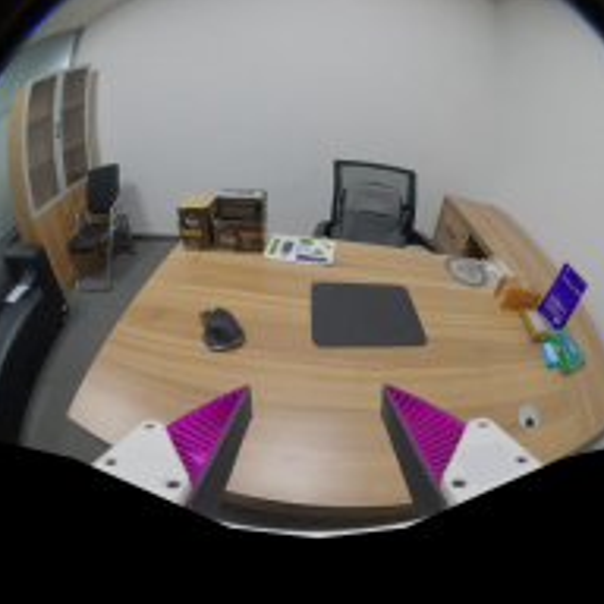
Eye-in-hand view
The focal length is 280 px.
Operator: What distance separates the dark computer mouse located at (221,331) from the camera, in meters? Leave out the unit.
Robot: 0.53
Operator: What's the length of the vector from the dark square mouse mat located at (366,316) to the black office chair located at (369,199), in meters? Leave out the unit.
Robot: 0.73
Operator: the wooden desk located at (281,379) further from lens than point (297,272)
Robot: no
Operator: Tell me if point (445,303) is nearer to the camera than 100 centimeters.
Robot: yes
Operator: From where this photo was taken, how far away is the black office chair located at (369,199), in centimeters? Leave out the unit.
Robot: 114
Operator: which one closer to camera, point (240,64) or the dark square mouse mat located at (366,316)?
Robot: dark square mouse mat located at (366,316)
